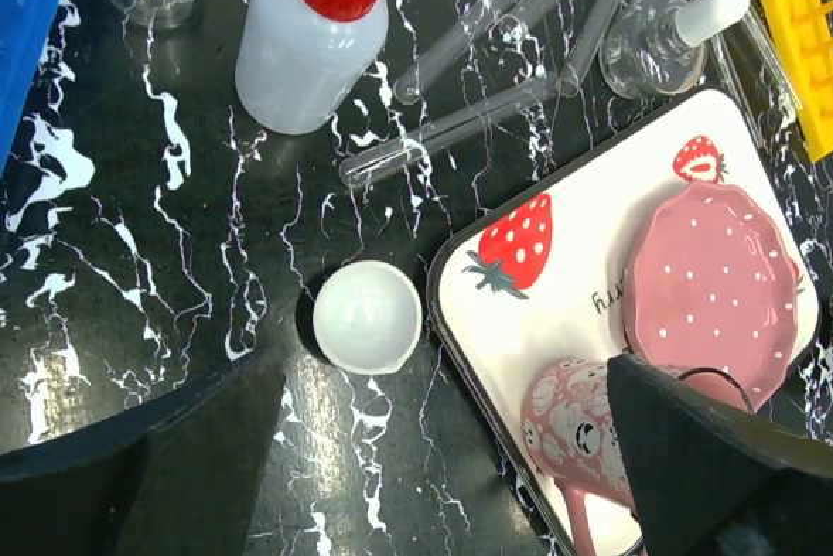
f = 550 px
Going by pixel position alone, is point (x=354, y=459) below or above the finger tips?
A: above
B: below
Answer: B: below
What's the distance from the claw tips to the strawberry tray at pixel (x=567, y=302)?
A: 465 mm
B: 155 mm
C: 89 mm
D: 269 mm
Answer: D: 269 mm
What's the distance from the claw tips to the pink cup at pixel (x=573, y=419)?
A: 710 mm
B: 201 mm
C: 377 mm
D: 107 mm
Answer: B: 201 mm
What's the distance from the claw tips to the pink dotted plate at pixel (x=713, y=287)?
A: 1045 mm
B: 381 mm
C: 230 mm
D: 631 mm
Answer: B: 381 mm
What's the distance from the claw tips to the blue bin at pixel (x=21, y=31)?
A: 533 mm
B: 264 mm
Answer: B: 264 mm
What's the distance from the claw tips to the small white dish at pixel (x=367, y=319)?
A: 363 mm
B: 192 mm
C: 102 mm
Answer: B: 192 mm
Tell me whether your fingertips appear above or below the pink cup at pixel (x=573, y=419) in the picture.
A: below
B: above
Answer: B: above
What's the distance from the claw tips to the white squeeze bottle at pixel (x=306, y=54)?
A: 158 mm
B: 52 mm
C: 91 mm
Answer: A: 158 mm
